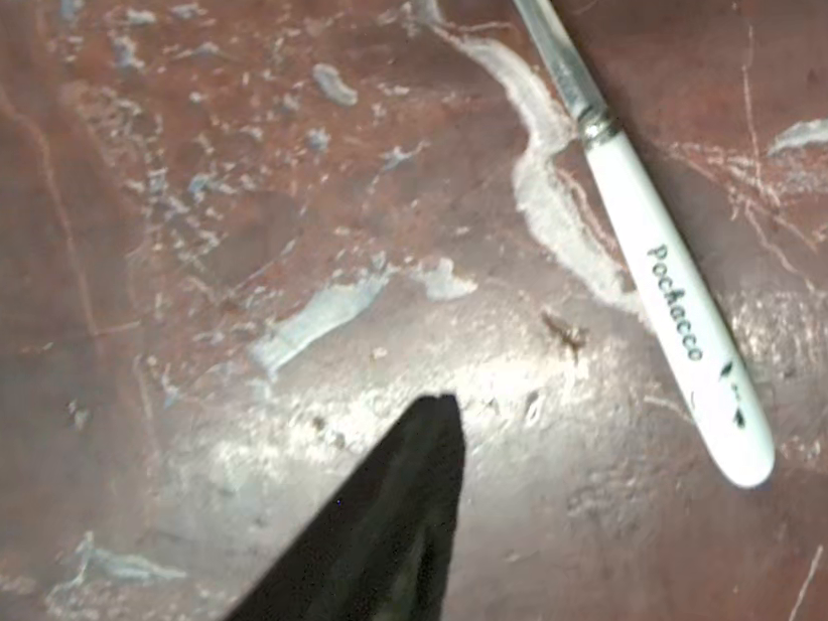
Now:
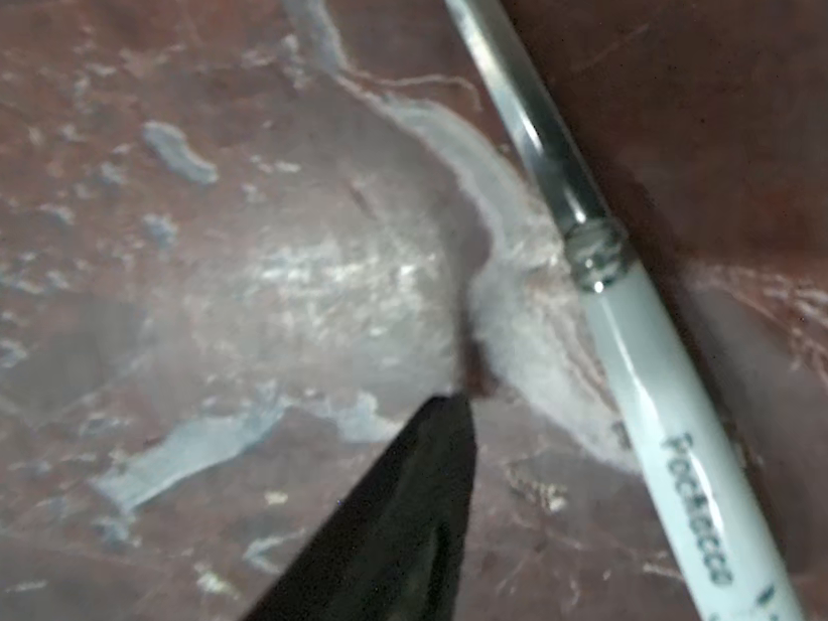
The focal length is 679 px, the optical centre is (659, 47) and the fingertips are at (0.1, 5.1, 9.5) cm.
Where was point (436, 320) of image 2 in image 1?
[494, 196]
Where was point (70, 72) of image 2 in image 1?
[272, 35]
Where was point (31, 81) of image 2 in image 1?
[248, 42]
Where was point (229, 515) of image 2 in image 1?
[344, 371]
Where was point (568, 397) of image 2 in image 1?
[583, 252]
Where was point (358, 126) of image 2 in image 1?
[445, 59]
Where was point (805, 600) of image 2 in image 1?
[755, 381]
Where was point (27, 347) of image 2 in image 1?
[219, 236]
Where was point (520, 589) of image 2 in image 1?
[557, 424]
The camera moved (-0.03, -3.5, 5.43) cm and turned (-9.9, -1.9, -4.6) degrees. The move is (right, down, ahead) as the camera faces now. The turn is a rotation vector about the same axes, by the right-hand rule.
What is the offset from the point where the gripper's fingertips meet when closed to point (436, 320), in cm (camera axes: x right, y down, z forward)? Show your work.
Same point in image 1: (494, 196)
Lens distortion: small
Corrected for the turn = (494, 196) rotated by (9.9, 1.9, 4.6) degrees = (514, 63)
Parallax in y = 63 - 320 = -257 px
Pixels from centre = 63 - 47 = 16 px
Depth = (focal length * move down - pixels from centre * move ahead) / parallax = (679 * (-3.5) - 16 * 5.43) / (-257) = (-2376.5 - 86.88) / (-257) = -2463.38 / (-257) = 9.6 cm
Right of the camera ~ -3.2 cm
Down from the camera ~ 3.6 cm
From the fingertips = (right, down, depth) - fingertips = (-3.2, 3.6, 9.6) - (0.1, 5.1, 9.5) = (-3.3, -1.5, 0.1) cm
If I closed now, would that point be between the fingertips? maybe
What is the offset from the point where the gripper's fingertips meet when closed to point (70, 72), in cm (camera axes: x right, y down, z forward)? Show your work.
Same point in image 1: (272, 35)
Lens distortion: small
Corrected for the turn = (272, 35) rotated by (9.9, 1.9, 4.6) degrees = (300, -113)
Parallax in x = 300 - 70 = 230 px
Pixels from centre = 300 - 659 = -359 px
Depth = (focal length * move right - pixels from centre * move ahead) / parallax = (679 * (-0.03) - (-359) * 5.43) / 230 = (-20.37 - (-1949.37)) / 230 = 1929 / 230 = 8.4 cm
Right of the camera = (x - centre x) * depth / focal length = (70 - 659) * 8.4 / 679 = -7.3 cm
Down from the camera = (y - centre y) * depth / focal length = (72 - 47) * 8.4 / 679 = 0.3 cm
From the fingertips = (right, down, depth) - fingertips = (-7.3, 0.3, 8.4) - (0.1, 5.1, 9.5) = (-7.4, -4.8, -1.1) cm
If I closed now, would that point be between the fingertips? no
